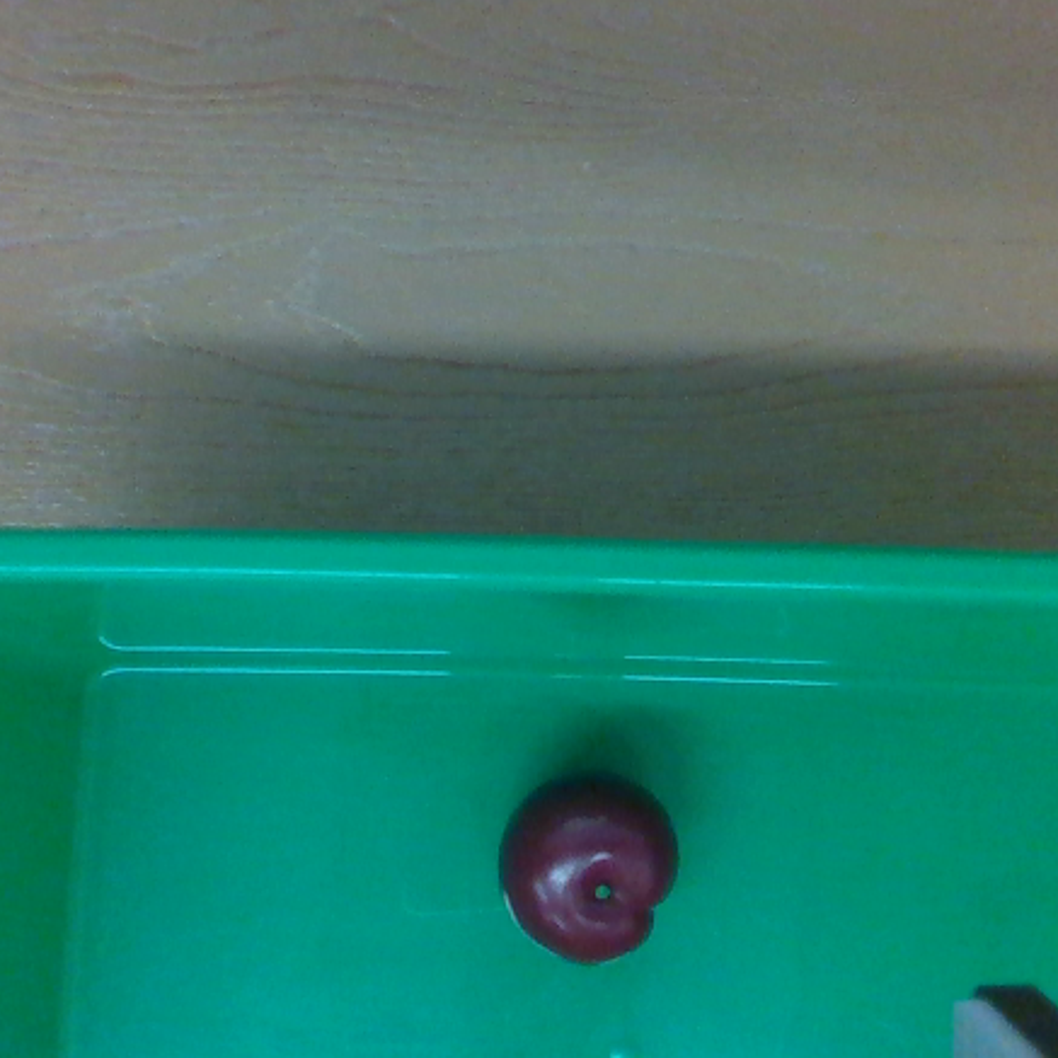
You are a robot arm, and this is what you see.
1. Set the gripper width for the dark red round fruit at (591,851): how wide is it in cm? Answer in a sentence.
A gripper closing on the dark red round fruit at (591,851) needs an opening of about 4.7 centimeters.
